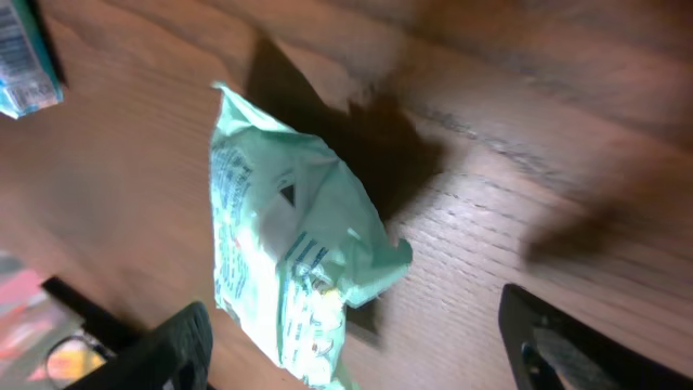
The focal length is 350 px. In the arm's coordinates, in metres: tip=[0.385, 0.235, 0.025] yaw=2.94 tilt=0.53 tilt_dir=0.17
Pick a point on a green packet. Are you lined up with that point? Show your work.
Green packet: at (293, 272)
Going straight down, the gripper lands at: (342, 322)
Offset right in the image ≈ -0.010 m
Offset up in the image ≈ 0.020 m
Image right, in the arm's axes = (cos(yaw), sin(yaw)) = (cos(2.94), sin(2.94)) = (-0.980, 0.200)
Image up, in the arm's axes = (-sin(yaw), cos(yaw)) = (-0.200, -0.980)
Move = offset right × image right + offset up × image up = -0.010 × (-0.980, 0.200) + 0.020 × (-0.200, -0.980) = (0.006, -0.022) m
Target = tip + move = (0.385, 0.235) + (0.006, -0.022) = (0.391, 0.213) m
Length of the move = √(0.006² + (-0.022)²) = 0.023 m
Lined up (within 0.02 m)? 0.023 ≥ 0.02, so no
